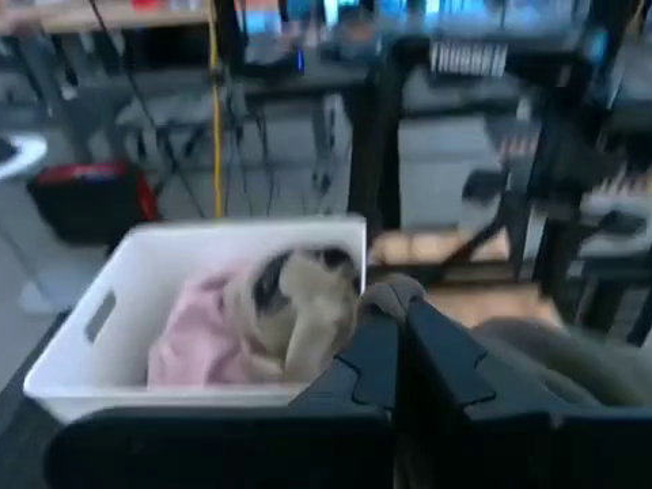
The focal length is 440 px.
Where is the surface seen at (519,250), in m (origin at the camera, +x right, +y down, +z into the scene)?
(0.220, 0.007, 0.484)

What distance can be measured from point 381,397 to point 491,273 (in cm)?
87.2

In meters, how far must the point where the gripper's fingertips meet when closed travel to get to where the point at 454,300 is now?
0.753

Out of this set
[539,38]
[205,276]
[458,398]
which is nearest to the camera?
[458,398]

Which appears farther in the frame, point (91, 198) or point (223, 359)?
point (91, 198)

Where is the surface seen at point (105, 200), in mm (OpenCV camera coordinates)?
(-1017, -204, 2103)

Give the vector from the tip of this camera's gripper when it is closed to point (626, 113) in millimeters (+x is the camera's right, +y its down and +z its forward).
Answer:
(285, -152, 312)

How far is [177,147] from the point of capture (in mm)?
2960

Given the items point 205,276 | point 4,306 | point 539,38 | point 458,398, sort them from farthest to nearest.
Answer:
point 4,306 > point 205,276 > point 539,38 > point 458,398

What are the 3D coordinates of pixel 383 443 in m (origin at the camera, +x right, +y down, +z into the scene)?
(0.005, 0.016, 0.034)

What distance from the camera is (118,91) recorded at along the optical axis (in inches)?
98.46

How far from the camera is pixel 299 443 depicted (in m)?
0.034

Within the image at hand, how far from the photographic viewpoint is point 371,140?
629 millimetres

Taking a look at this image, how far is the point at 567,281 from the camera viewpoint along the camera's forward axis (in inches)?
32.68

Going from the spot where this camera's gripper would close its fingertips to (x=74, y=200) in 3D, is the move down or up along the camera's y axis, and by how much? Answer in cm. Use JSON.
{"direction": "up", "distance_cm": 22.5}

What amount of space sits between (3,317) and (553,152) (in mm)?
2321

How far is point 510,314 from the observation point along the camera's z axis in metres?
0.780

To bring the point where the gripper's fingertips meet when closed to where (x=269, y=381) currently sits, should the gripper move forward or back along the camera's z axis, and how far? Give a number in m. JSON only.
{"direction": "forward", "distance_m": 0.389}

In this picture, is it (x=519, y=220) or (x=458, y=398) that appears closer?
(x=458, y=398)

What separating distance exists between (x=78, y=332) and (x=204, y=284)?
15.8cm

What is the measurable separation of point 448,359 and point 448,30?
1.727 ft

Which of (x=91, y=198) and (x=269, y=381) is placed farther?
(x=91, y=198)

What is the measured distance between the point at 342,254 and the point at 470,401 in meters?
0.565

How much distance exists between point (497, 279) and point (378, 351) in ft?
2.781

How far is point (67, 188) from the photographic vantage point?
6.826ft

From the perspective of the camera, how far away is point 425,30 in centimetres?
52.1

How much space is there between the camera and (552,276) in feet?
2.702
